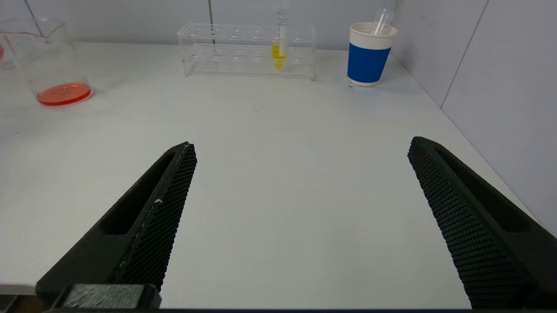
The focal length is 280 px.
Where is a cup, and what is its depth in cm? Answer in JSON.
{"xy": [370, 44], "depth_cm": 45.0}
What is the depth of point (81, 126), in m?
0.378
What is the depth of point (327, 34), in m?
0.652
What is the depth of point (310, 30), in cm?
64.7
